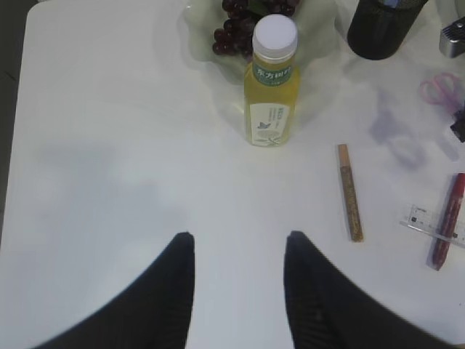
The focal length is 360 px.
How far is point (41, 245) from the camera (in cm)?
46.8
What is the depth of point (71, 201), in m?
0.49
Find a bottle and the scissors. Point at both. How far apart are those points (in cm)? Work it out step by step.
Bottle: pixel (272, 81), depth ≈ 35.9 cm
Scissors: pixel (441, 91), depth ≈ 51.3 cm
Offset across the image ≈ 25.8 cm
Depth offset = 51.3 - 35.9 = 15.4 cm
Total distance = sqrt(offset across the image^2 + depth offset^2) = sqrt(25.8^2 + 15.4^2) = 30.0 cm
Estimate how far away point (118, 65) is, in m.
0.56
